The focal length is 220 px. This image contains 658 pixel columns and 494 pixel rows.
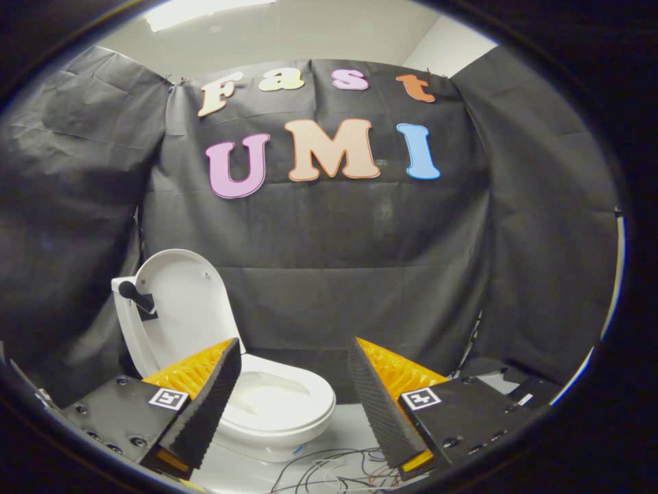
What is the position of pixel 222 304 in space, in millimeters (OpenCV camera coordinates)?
(-345, 217, 653)

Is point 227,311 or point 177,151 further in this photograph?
point 177,151

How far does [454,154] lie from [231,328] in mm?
1231

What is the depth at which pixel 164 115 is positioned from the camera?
738 millimetres

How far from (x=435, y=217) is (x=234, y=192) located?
82.9 cm

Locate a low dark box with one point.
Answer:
[534,385]

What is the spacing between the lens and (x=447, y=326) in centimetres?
85.6

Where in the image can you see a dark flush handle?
[134, 295]

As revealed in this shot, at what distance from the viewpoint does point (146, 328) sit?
1.213ft

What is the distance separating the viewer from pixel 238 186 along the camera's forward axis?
827mm

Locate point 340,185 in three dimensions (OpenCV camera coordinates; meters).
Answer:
(0.050, -0.269, 0.835)

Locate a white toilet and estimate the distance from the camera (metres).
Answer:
[275, 404], 0.459 metres

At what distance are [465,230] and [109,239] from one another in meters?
1.439

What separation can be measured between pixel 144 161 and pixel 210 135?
0.342 m

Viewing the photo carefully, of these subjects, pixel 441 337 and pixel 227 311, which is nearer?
pixel 227 311

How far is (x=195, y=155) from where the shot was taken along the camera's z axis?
0.813 meters

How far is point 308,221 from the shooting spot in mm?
842

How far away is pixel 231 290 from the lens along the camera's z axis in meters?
0.839

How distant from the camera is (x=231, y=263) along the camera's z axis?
84.2 centimetres
